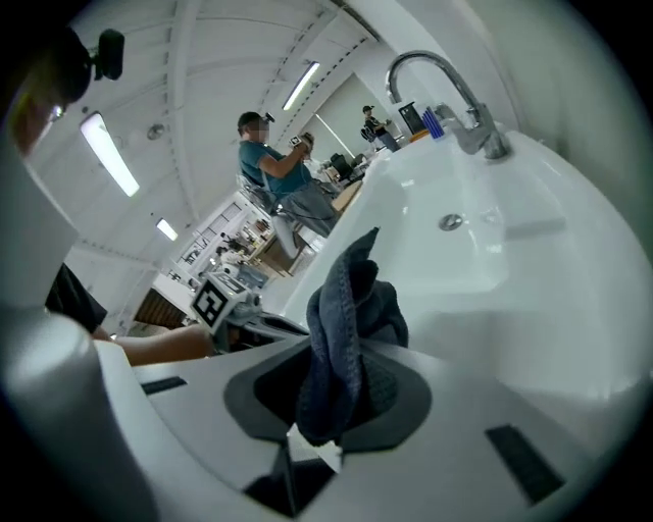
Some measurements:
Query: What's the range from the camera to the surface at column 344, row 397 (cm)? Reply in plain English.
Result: The depth of the surface at column 344, row 397 is 7 cm.
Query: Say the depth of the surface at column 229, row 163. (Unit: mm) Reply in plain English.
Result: The estimated depth of the surface at column 229, row 163 from the camera is 3026 mm.
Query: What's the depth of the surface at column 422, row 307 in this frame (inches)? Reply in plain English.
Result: The range from the camera to the surface at column 422, row 307 is 11 in.
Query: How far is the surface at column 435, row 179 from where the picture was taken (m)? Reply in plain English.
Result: The surface at column 435, row 179 sits 0.49 m from the camera.
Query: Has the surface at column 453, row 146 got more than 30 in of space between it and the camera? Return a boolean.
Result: false
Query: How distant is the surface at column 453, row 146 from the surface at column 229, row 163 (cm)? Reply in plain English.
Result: The vector from the surface at column 229, row 163 to the surface at column 453, row 146 has a length of 439 cm.
